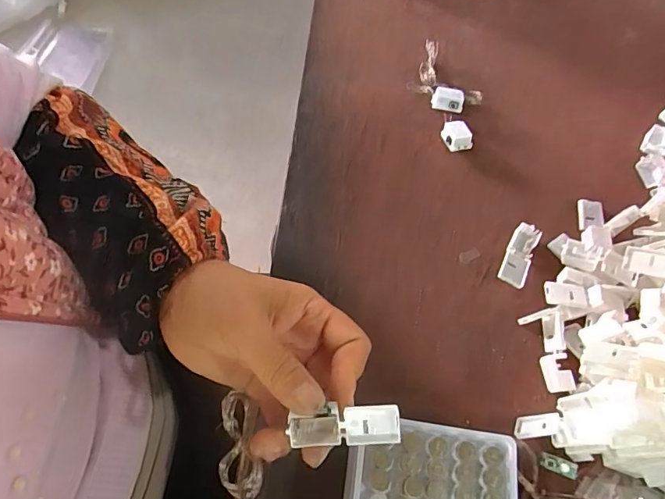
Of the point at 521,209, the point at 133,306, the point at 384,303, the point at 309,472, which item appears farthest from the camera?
the point at 521,209

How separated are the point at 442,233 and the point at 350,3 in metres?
0.296

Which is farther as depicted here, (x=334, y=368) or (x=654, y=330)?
(x=654, y=330)

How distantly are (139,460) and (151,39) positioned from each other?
147.0cm

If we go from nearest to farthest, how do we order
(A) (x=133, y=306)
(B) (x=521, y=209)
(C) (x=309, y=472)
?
(A) (x=133, y=306)
(C) (x=309, y=472)
(B) (x=521, y=209)

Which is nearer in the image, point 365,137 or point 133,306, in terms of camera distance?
point 133,306

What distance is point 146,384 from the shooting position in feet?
1.134

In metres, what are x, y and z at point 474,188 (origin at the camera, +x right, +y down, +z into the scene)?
(0.124, -0.053, 0.388)

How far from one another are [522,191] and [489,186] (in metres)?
0.029

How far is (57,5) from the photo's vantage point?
1435 mm

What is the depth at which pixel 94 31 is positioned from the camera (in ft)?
4.619

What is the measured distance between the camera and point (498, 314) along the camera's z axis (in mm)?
336

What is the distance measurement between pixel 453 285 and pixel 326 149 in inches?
6.30

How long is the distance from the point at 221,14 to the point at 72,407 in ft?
5.496

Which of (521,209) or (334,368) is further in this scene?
(521,209)

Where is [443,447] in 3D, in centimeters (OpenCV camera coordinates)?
(6.7, 11.9, 26.7)

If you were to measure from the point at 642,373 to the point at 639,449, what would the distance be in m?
0.045

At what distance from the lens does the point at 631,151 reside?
40.5 cm

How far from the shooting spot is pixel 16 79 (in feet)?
0.923

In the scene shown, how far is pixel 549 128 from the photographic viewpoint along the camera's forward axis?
0.418 metres

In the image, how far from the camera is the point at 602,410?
10.94 inches

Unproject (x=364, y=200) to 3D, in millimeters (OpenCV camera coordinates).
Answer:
(28, -42, 379)

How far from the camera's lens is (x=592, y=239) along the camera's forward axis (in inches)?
13.85
